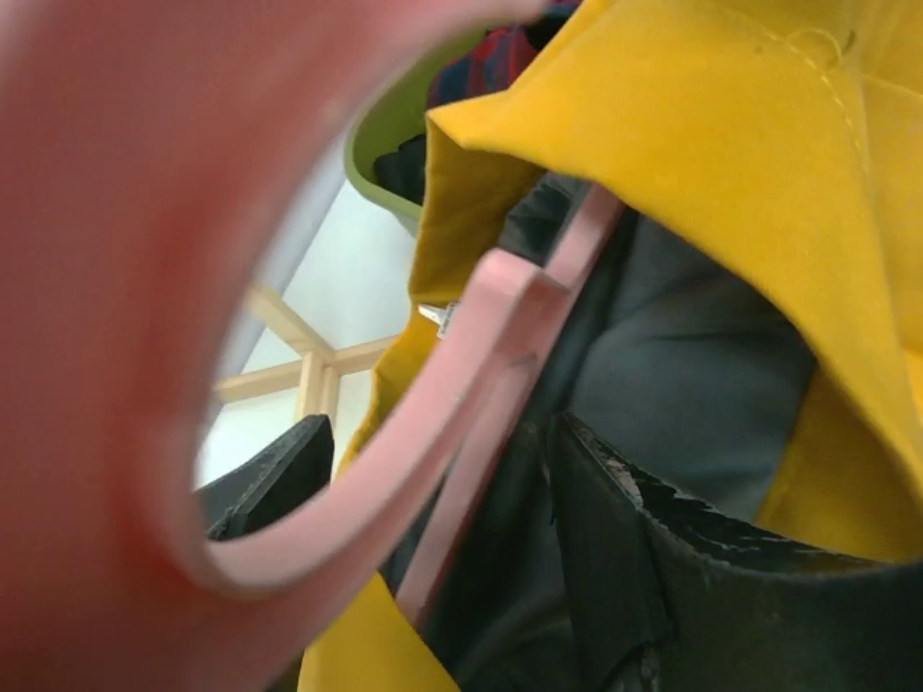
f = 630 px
From where the picture was taken, the yellow cloth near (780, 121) is about 10 centimeters away.
To grasp the yellow cloth, the jaws have to slide right.
